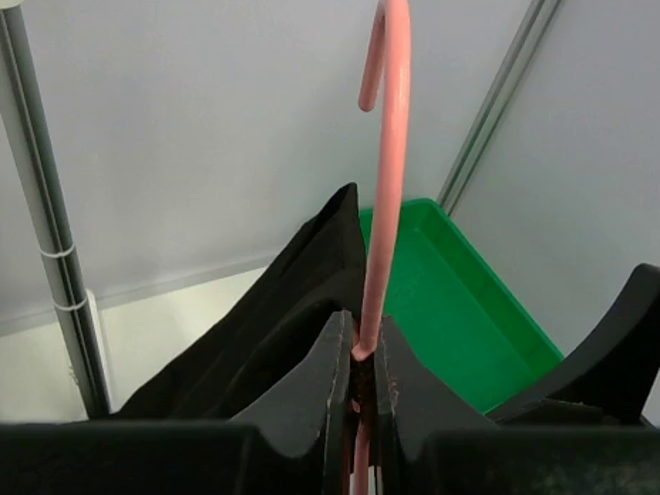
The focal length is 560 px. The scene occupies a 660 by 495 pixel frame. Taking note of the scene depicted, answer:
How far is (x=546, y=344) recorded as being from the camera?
769 mm

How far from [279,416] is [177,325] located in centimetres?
68.7

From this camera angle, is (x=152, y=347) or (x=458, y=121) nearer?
(x=152, y=347)

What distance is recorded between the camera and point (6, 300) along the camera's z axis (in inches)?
26.38

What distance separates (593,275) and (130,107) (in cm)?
63.7

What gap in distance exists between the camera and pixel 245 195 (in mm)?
741

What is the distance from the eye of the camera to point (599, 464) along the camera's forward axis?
0.102 feet

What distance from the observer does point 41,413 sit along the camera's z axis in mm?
622

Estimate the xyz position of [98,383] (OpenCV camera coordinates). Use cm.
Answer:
(-20.8, 12.3, 51.3)

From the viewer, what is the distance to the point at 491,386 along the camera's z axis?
769 mm

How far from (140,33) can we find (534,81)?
0.547 metres

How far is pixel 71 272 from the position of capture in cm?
39.9

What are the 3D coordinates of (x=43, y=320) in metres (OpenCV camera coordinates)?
(-0.349, 0.090, 0.700)

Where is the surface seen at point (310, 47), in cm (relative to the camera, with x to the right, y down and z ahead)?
(-2.1, -22.2, 62.2)

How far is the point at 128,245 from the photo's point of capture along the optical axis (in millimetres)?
703

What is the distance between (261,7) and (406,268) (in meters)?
0.476

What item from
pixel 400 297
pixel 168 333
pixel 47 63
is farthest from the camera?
pixel 400 297

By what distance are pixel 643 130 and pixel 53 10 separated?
65.3 centimetres

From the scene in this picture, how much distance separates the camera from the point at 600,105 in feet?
2.337

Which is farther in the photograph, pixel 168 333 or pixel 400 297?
pixel 400 297

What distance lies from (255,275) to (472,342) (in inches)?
13.38

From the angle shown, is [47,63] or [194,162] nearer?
[47,63]

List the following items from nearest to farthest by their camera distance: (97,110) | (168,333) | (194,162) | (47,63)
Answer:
(47,63) → (97,110) → (194,162) → (168,333)
